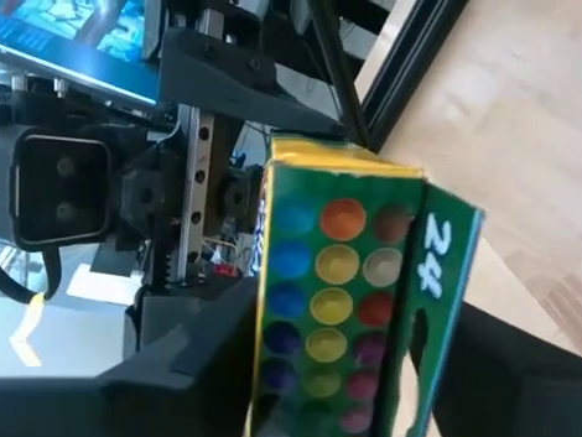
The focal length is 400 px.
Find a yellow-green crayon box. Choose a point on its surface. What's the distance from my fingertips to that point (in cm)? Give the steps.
Where the fingertips would meet: pixel (333, 296), depth: about 11.0 cm
Yellow-green crayon box: pixel (365, 234), depth: about 7.5 cm
Forward = object depth - fingertip depth = 7.5 - 11.0 = -3.5 cm
Right of the fingertips: about 0.3 cm
Down from the fingertips: about -1.8 cm
Distance = sqrt(forward^2 + right^2 + down^2) = sqrt((-3.5)^2 + 0.3^2 + (-1.8)^2) = 3.9 cm
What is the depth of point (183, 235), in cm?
19.7
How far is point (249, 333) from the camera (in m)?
0.087
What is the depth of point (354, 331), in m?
0.080
